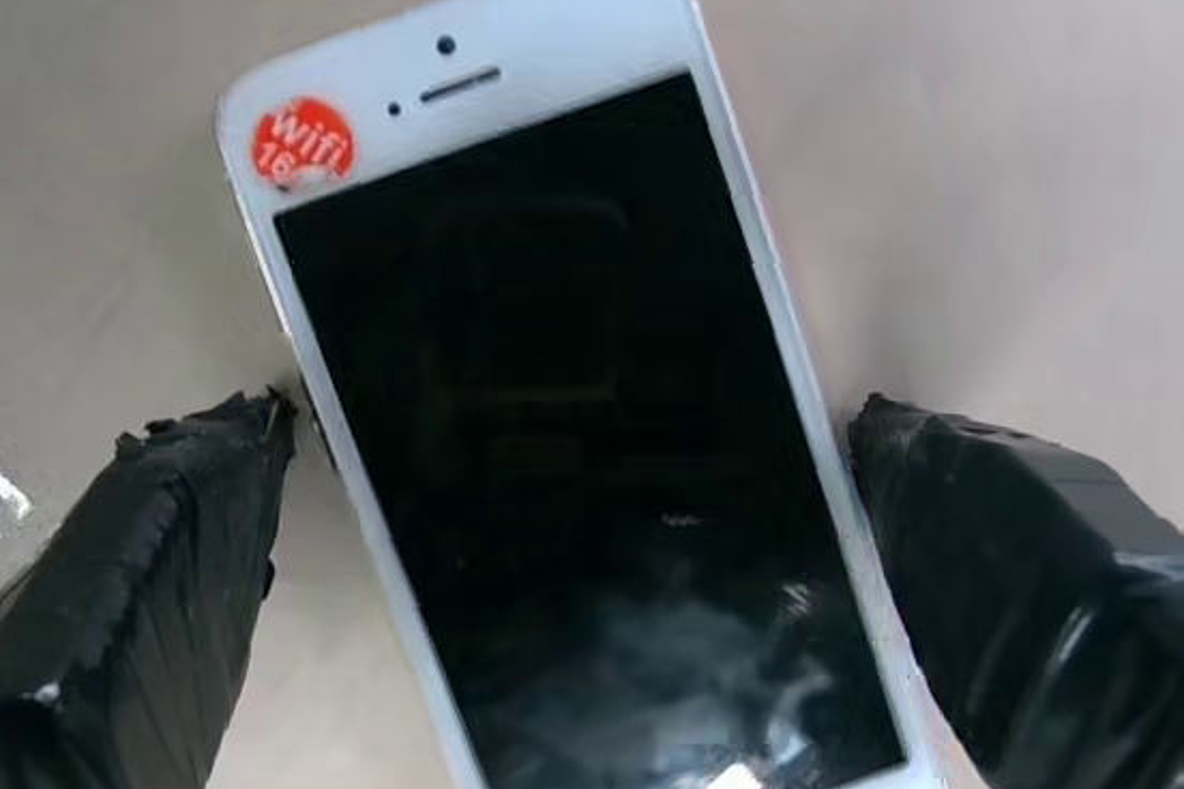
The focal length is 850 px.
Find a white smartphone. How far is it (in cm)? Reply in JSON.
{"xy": [494, 185], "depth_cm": 9.7}
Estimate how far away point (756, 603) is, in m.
0.098
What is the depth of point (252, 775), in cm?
10.6
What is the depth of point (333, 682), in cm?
10.4
